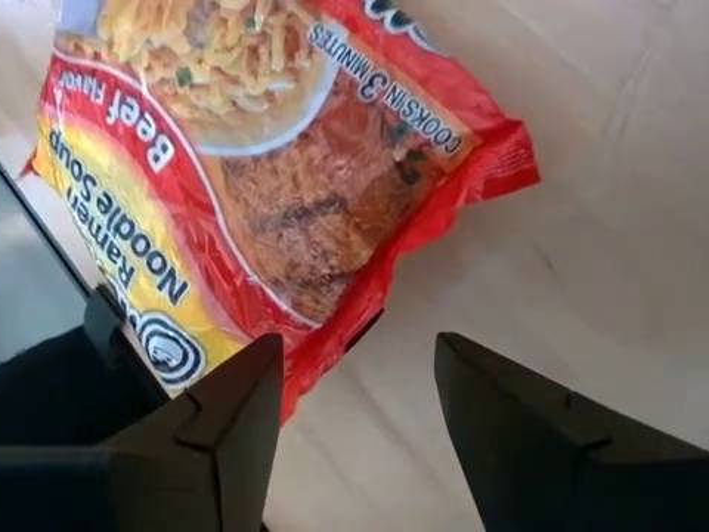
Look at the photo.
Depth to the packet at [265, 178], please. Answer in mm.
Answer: The packet at [265, 178] sits about 119 millimetres away.
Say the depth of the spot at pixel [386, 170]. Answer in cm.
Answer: About 11 centimetres.
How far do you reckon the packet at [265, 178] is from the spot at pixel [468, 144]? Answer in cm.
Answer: 5 centimetres
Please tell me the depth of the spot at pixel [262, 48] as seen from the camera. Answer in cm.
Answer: It's about 11 centimetres away.
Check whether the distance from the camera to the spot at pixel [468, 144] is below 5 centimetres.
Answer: No
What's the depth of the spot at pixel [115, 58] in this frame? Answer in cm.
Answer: Somewhere near 13 centimetres.
